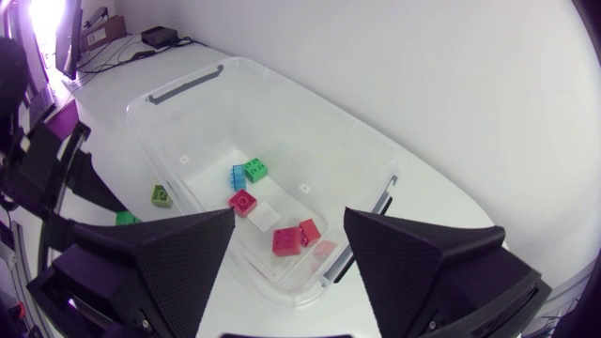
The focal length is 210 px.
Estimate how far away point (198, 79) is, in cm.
26.7
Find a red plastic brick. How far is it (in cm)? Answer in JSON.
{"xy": [242, 201], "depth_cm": 31.8}
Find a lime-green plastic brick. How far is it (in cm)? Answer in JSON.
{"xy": [255, 169], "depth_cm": 35.3}
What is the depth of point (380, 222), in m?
0.071
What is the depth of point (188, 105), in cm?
27.5
